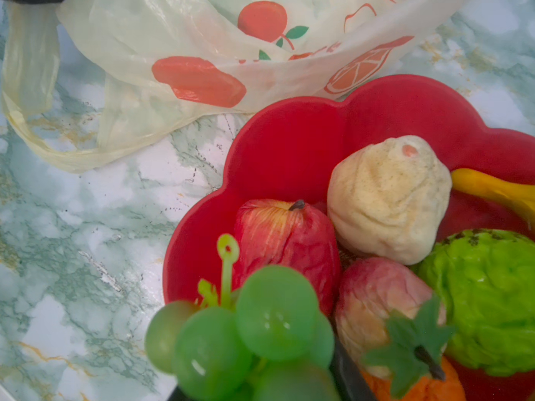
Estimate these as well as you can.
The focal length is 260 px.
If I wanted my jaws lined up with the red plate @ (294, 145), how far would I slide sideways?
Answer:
21 mm right
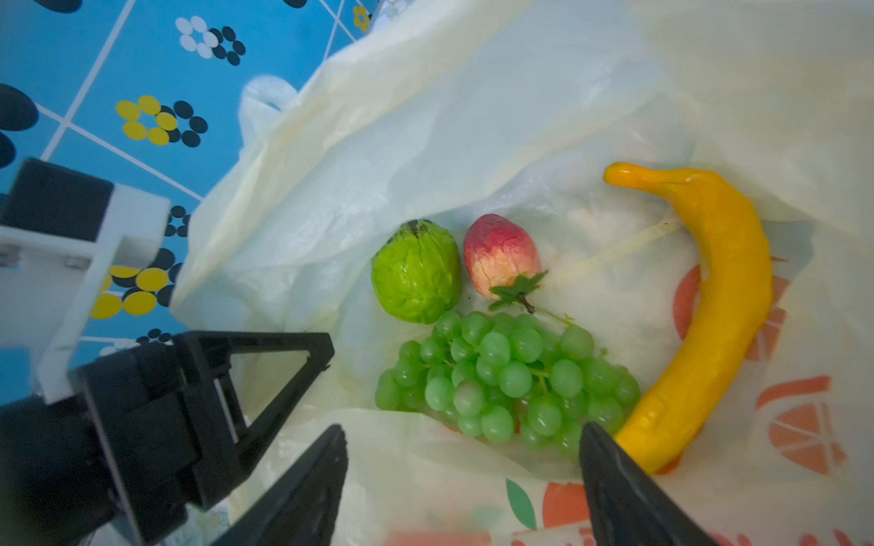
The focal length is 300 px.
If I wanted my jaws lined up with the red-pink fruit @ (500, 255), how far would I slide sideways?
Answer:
29 mm right
